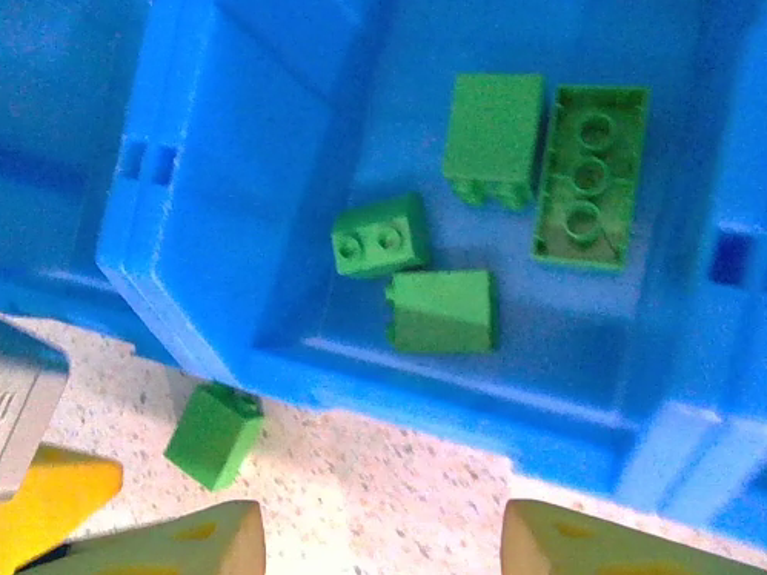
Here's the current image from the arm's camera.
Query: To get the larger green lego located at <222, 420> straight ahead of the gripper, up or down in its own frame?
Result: down
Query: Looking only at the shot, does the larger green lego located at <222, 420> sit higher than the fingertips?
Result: yes
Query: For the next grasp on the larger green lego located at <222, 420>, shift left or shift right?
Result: left
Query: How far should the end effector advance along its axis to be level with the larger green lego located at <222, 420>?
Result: 149 mm
